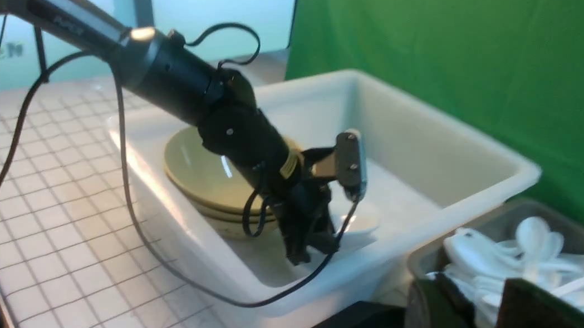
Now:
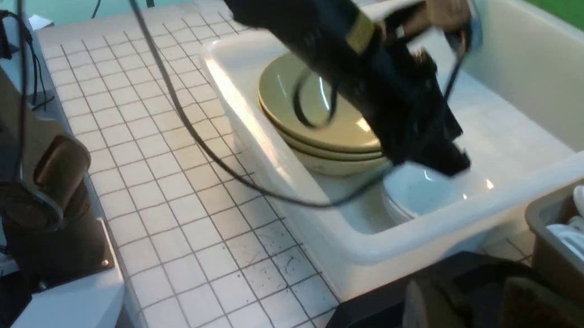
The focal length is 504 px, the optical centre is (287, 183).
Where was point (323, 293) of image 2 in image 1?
out of view
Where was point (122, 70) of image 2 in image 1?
[17, 144]
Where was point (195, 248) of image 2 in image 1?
[102, 318]
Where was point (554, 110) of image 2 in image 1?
[423, 176]
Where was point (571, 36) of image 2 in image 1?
[431, 114]
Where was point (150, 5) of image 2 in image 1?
[45, 81]
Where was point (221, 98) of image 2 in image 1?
[126, 168]
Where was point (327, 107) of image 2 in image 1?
[230, 175]
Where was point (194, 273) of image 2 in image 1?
out of view
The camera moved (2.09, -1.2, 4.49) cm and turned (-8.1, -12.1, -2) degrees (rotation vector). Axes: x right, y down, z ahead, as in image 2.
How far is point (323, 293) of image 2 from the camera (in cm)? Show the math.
Match in image 1: out of view, so can't triangulate
Depth ≈ 57.6 cm
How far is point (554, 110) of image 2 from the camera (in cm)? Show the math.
Match in image 1: (423, 176)
Lens distortion: small
With the camera's turn undone = (423, 176) rotated by (8.1, 12.1, 2) degrees = (550, 107)
Shift in x = 550 - 554 = -4 px, too small to triangulate
Depth ≈ 75.2 cm
